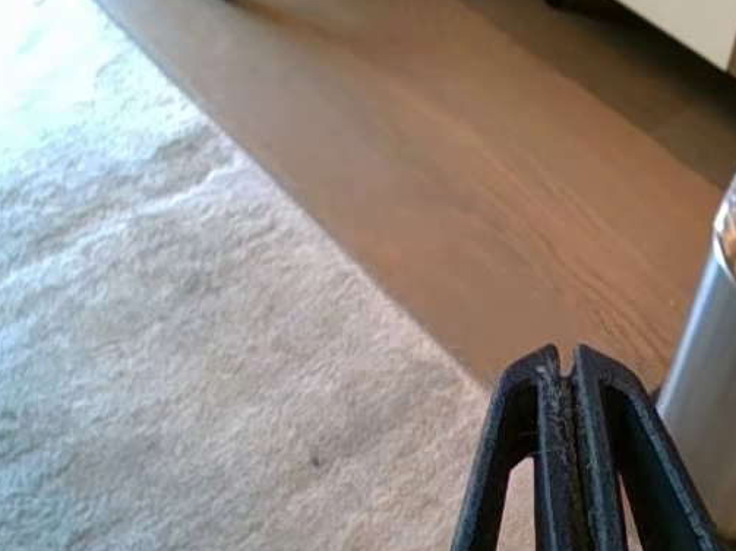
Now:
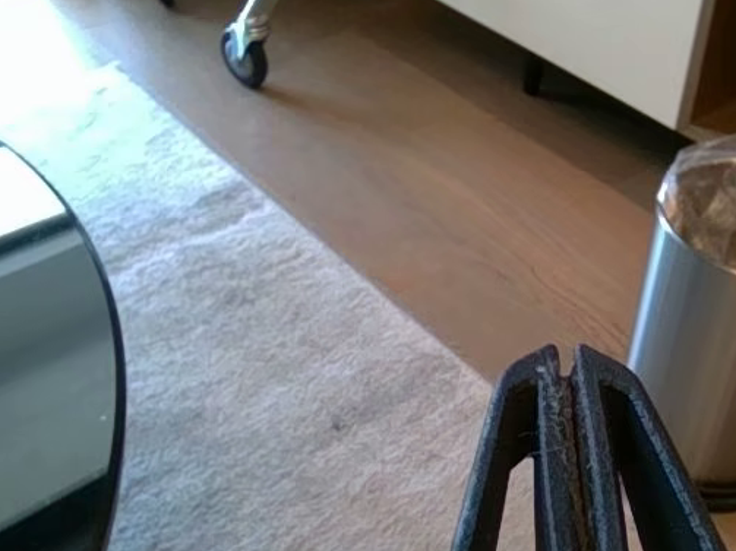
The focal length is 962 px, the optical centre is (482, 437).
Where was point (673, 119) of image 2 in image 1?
[726, 58]
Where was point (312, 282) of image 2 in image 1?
[289, 264]
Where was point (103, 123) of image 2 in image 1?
[44, 45]
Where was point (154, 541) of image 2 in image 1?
out of view
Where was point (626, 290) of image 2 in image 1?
[661, 273]
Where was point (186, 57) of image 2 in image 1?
out of view
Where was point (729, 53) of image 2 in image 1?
out of view
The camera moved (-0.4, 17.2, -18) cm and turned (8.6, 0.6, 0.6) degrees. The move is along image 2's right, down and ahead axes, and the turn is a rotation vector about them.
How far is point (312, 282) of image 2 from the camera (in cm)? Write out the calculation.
Match in image 1: (289, 264)
Lens distortion: small
With the camera's turn undone = (289, 264) rotated by (-8.6, -0.6, -0.6) degrees = (280, 412)
Shift in y = 412 − 282 = 130 px
Pixels from centre = 412 − 437 = -25 px
Depth = (focal length × move down − pixels from centre × move ahead) / shift = (962 × 17.2 − (-25) × (-18)) / 130 = (16546.4 − 450) / 130 = 16096.4 / 130 = 123.8 cm
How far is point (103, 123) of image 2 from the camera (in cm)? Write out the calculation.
Match in image 1: (44, 45)
Lens distortion: small
With the camera's turn undone = (44, 45) rotated by (-8.6, -0.6, -0.6) degrees = (50, 208)
Shift in y = 208 − 123 = 85 px
Pixels from centre = 208 − 437 = -229 px
Depth = (focal length × move down − pixels from centre × move ahead) / shift = (962 × 17.2 − (-229) × (-18)) / 85 = (16546.4 − 4122) / 85 = 12424.4 / 85 = 146.2 cm
